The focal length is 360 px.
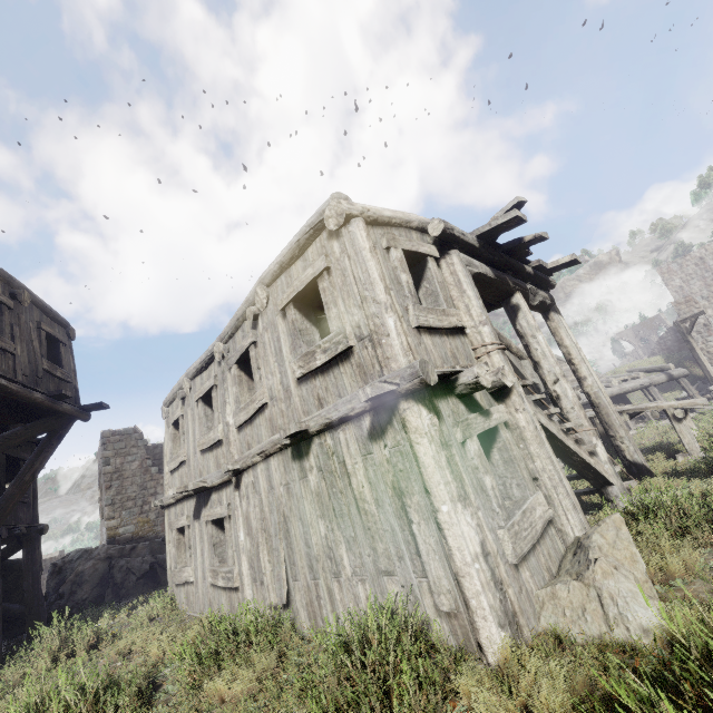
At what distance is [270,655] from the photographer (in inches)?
161

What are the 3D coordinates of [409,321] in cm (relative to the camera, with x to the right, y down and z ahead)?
(70, -46, 470)

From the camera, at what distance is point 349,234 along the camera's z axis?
15.6 feet

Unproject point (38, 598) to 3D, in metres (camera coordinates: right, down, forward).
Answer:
(-9.62, 7.33, 10.78)

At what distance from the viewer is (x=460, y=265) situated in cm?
604

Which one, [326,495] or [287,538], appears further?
[287,538]

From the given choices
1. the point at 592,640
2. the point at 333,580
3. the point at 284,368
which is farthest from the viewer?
the point at 284,368

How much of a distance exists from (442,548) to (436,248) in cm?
451

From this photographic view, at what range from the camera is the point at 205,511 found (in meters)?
7.72

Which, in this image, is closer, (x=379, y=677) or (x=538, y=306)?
(x=379, y=677)

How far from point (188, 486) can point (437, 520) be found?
6185 millimetres

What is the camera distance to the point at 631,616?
9.71 feet

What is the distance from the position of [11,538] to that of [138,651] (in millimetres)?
7422

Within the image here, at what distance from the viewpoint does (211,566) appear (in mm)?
7441

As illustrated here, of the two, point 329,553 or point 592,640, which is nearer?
point 592,640

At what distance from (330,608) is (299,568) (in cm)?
75

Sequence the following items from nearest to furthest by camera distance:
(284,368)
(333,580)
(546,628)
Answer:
(546,628) < (333,580) < (284,368)

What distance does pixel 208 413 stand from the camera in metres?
8.59

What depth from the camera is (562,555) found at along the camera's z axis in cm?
452

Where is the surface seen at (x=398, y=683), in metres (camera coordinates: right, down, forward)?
(0.36, 2.79, 3.04)

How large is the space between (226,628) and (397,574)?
292 cm

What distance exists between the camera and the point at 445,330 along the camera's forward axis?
5.28 metres

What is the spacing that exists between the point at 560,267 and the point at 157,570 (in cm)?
1716
